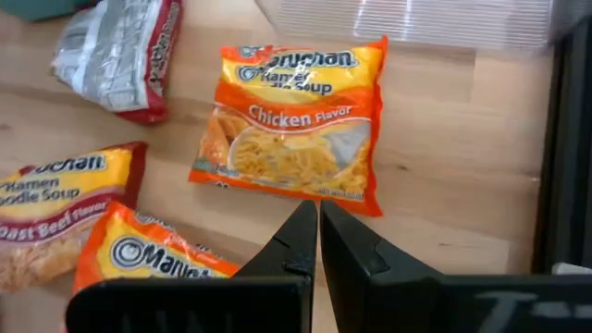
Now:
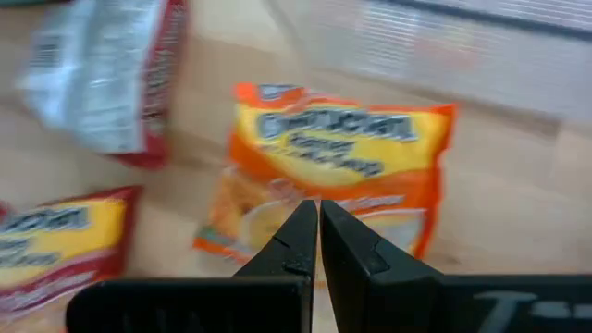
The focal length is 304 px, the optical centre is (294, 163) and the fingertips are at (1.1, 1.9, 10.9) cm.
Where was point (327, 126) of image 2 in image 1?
[291, 64]
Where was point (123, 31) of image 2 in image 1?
[132, 20]
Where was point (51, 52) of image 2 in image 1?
[76, 38]
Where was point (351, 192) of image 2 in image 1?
[309, 109]
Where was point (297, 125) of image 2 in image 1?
[268, 67]
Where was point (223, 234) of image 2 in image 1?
[213, 163]
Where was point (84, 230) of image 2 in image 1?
[100, 172]
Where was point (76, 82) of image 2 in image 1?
[95, 59]
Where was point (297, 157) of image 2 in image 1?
[268, 87]
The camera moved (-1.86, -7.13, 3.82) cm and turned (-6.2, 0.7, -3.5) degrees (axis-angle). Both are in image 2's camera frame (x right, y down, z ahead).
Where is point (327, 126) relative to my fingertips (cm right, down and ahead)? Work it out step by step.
Same point in image 1: (291, 64)
Lens distortion: small
Without the rotation = (291, 64) rotated by (6.2, -0.7, 3.5) degrees = (294, 26)
Disparity in y = 26 − 126 = -100 px
Pixels from centre = 26 − 163 = -137 px
Depth = (focal length × move down − pixels from centre × move ahead) / disparity = (304 × (-7.13) − (-137) × 3.82) / (-100) = (-2167.52 − (-523.34)) / (-100) = -1644.18 / (-100) = 16.4 cm
Right of the camera = (x − centre x) × depth / focal length = (327 − 294) × 16.4 / 304 = 1.8 cm
Down from the camera = (y − centre y) × depth / focal length = (126 − 163) × 16.4 / 304 = -2.0 cm
From the fingertips = (right, down, depth) − fingertips = (1.8, -2.0, 16.4) − (1.1, 1.9, 10.9) = (0.7, -3.9, 5.5) cm
Between the fingers? no
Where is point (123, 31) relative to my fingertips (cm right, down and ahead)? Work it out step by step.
Same point in image 1: (132, 20)
Lens distortion: small
Without the rotation = (132, 20) rotated by (6.2, -0.7, 3.5) degrees = (128, -34)
Disparity in y = -34 − 31 = -65 px
Pixels from centre = -34 − 163 = -197 px
Depth = (focal length × move down − pixels from centre × move ahead) / disparity = (304 × (-7.13) − (-197) × 3.82) / (-65) = (-2167.52 − (-752.54)) / (-65) = -1414.98 / (-65) = 21.8 cm
Right of the camera ≈ -12.5 cm
Down from the camera ≈ -9.6 cm
From the fingertips = (right, down, depth) − fingertips = (-12.5, -9.6, 21.8) − (1.1, 1.9, 10.9) = (-13.6, -11.5, 10.9) cm
Between the fingers? no
